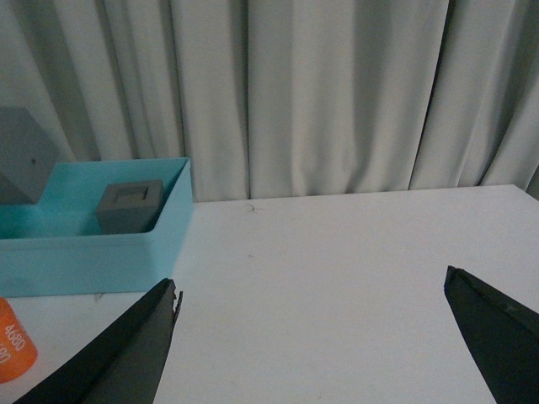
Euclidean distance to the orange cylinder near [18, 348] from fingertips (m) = 0.390
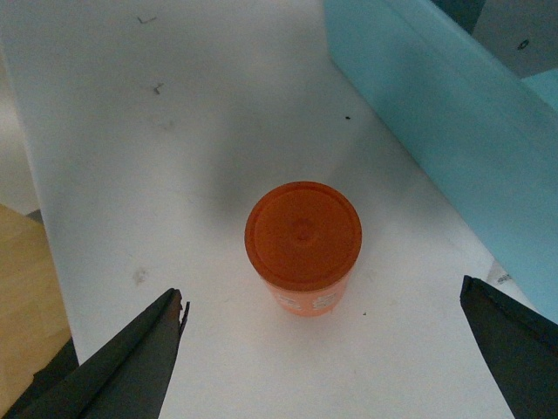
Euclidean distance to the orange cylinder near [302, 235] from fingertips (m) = 0.035
